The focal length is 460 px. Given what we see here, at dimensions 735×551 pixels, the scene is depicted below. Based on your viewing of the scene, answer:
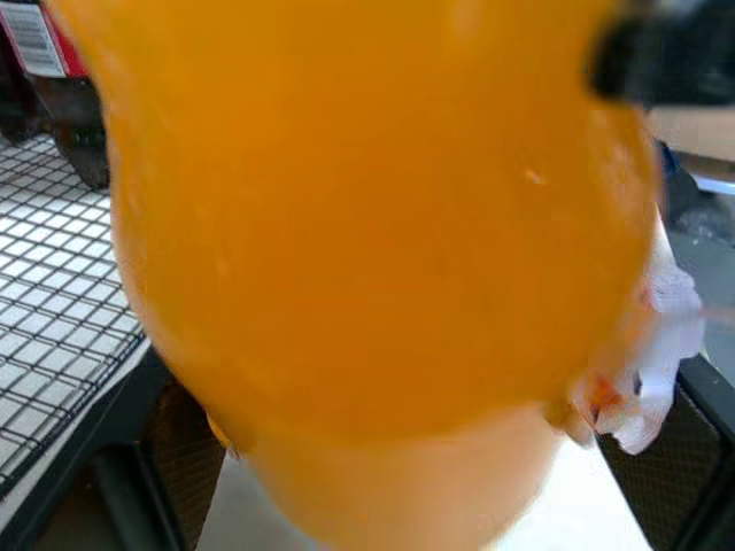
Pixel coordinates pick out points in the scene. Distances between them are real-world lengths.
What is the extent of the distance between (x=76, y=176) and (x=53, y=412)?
0.575 feet

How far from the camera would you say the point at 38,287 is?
201mm

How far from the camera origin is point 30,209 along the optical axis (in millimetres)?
246

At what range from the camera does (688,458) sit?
0.061 m

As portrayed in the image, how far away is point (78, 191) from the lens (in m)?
0.262

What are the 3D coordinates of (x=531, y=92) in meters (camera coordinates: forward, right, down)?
(0.048, 0.018, -0.020)

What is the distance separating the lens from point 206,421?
7.2cm

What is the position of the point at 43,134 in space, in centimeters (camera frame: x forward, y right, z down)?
(31.0, -22.4, -9.9)

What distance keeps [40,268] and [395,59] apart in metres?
0.227

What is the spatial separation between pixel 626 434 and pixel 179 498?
65 millimetres

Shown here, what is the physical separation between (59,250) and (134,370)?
0.639 feet

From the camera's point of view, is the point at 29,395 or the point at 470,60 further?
the point at 29,395

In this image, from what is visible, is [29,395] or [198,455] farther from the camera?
[29,395]

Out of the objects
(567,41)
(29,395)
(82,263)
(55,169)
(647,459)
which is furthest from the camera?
(55,169)

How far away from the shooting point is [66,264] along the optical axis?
21.4cm

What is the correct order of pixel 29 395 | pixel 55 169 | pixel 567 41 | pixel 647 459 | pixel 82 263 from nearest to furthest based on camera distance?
pixel 567 41, pixel 647 459, pixel 29 395, pixel 82 263, pixel 55 169

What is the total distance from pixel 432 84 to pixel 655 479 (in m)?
0.066

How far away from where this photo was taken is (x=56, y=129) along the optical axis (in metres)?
0.237

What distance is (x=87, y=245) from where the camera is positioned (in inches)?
8.89

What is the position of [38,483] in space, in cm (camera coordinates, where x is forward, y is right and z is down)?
(5.4, -4.0, 2.5)

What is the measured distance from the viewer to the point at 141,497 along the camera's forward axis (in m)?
0.060

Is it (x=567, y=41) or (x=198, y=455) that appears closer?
(x=567, y=41)
